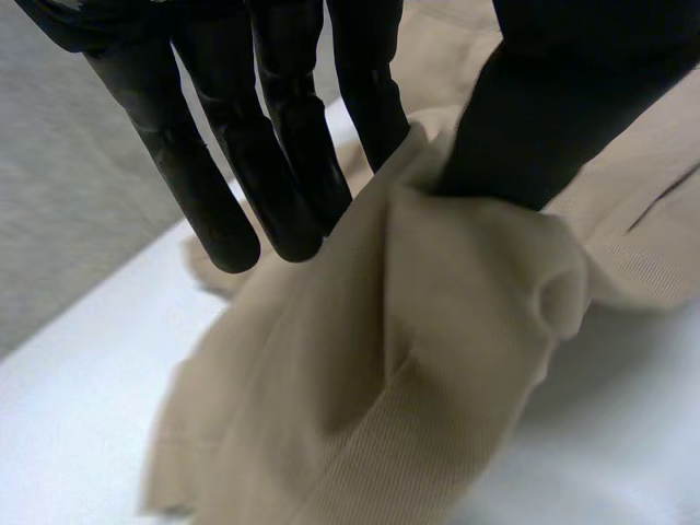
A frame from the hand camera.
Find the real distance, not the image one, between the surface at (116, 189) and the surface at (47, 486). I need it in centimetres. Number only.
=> 42.5
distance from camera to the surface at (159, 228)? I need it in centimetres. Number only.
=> 65.2
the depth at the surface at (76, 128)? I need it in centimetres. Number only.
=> 56.3
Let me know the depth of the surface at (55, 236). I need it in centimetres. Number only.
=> 57.0
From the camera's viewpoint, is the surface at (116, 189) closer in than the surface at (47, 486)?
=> Nope
